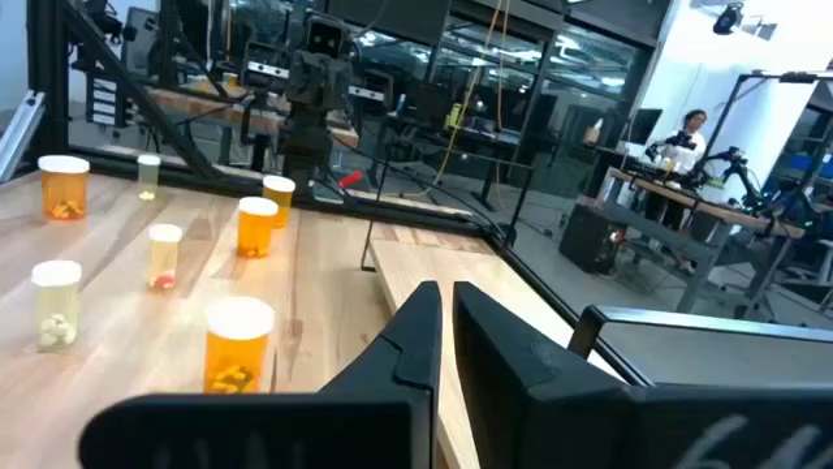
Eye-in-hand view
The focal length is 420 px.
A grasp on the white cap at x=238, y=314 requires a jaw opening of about 4 centimeters.
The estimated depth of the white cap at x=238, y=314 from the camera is 30 centimeters.
